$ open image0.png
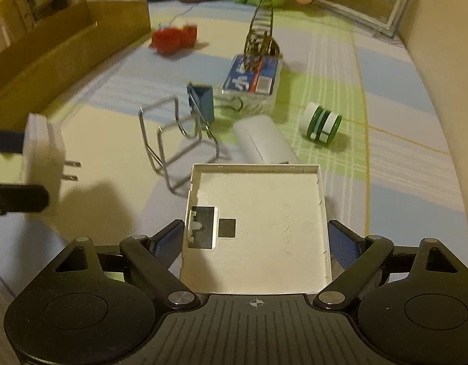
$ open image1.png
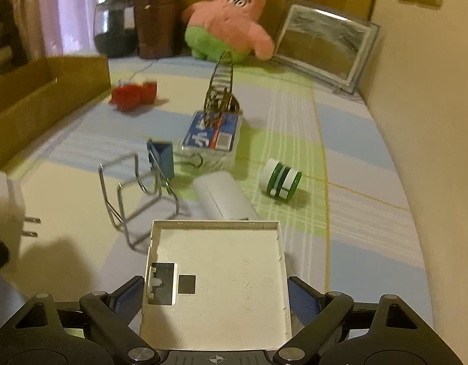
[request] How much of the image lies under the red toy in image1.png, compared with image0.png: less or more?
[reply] Less.
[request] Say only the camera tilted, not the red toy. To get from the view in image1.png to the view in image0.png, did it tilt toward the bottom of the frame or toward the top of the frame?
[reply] Toward the bottom of the frame.
